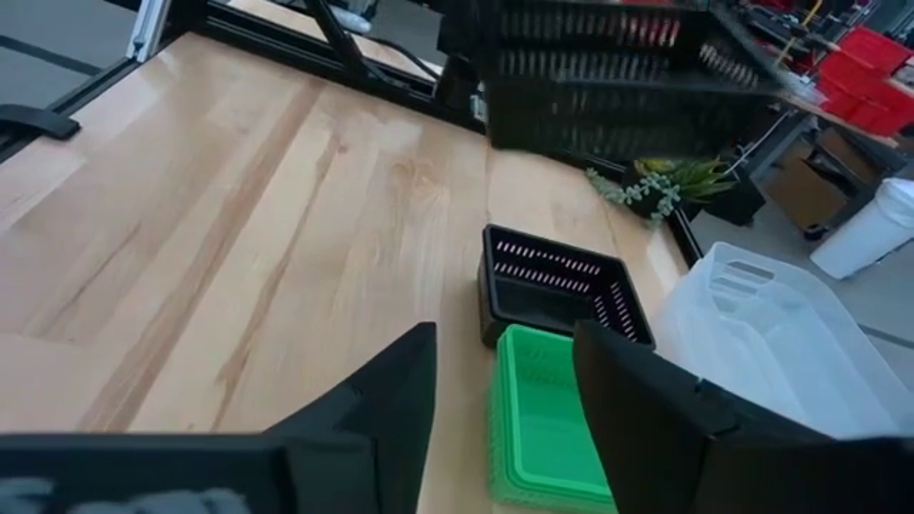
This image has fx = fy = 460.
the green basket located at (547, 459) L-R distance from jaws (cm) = 5.6 to the right
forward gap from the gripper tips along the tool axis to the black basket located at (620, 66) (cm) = 22.9
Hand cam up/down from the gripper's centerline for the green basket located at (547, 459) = down
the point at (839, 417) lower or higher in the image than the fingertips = lower
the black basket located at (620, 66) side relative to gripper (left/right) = right
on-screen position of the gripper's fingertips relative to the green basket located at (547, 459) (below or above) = above
